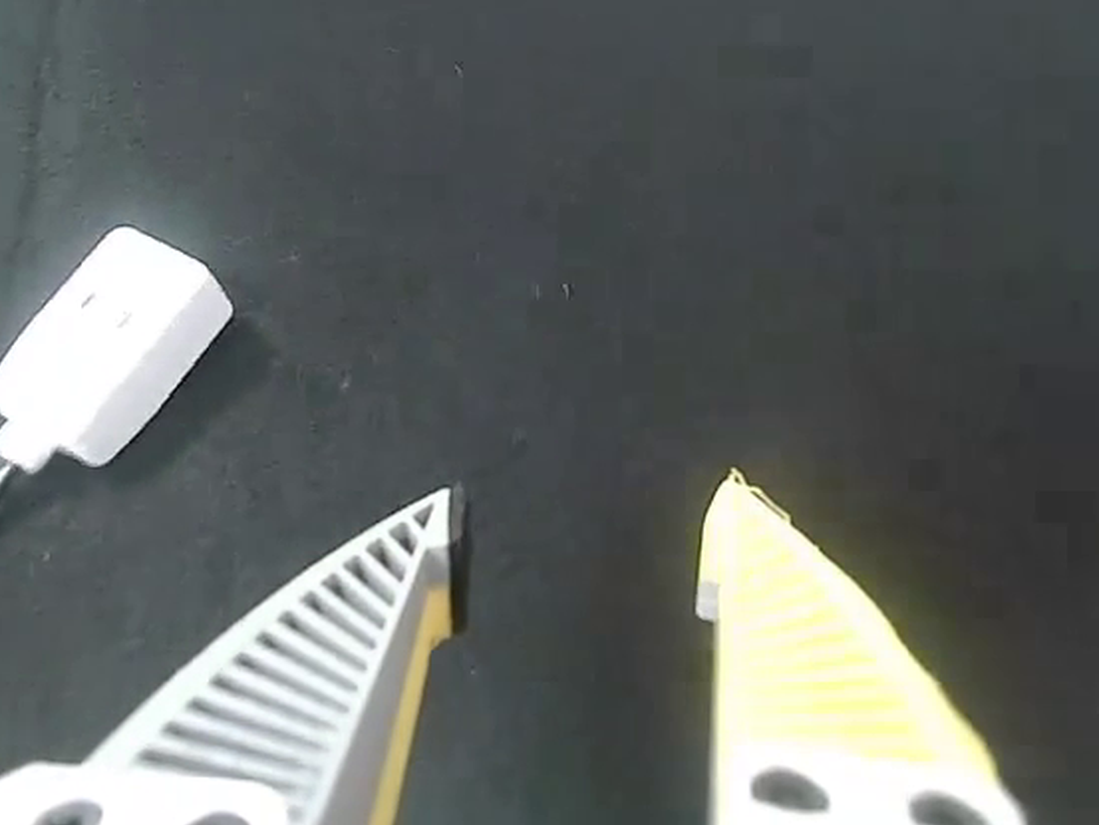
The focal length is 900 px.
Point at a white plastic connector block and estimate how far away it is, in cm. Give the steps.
Location: (92, 368)
Edges: (15, 462), (184, 254)
Size in pixels = √((184 − 15)² + (462 − 254)²) = 268 px
Real size ≈ 5.9 cm
Depth = focal length × real size ÷ size in pixels = 900 × 5.9 ÷ 268 = 19.8 cm
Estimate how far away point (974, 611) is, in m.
0.185
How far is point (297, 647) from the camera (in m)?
0.094
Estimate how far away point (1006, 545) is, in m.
0.192
